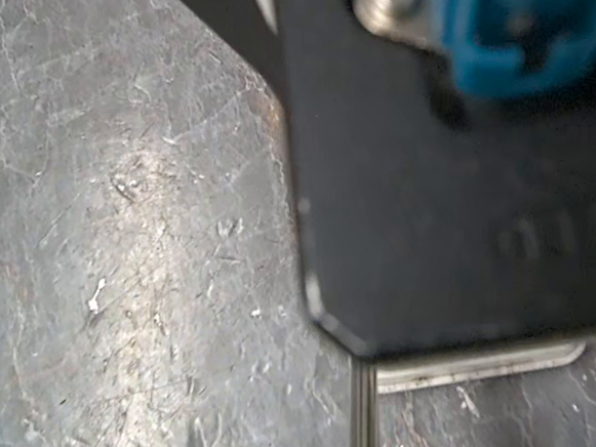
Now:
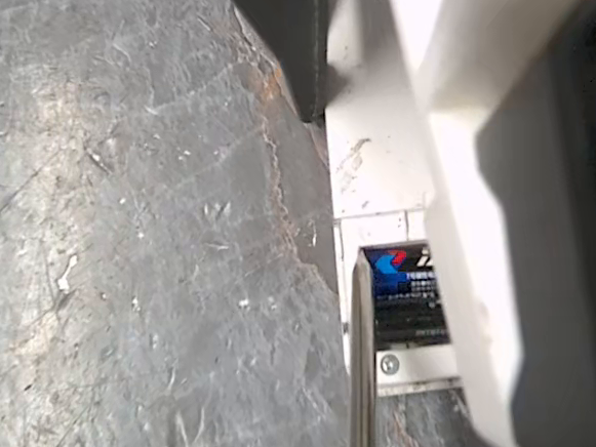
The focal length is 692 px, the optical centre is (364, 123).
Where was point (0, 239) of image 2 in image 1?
[38, 267]
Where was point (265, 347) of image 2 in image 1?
[276, 353]
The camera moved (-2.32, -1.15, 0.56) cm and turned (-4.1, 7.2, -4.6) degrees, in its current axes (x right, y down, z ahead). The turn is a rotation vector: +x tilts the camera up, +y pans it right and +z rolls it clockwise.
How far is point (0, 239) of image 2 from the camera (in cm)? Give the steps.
In image 1: (38, 267)
Lens distortion: small, but non-square pixels can throw off triangulation
Depth ≈ 17.1 cm
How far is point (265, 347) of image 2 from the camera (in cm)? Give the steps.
In image 1: (276, 353)
Lens distortion: small, but non-square pixels can throw off triangulation
Depth ≈ 16.4 cm
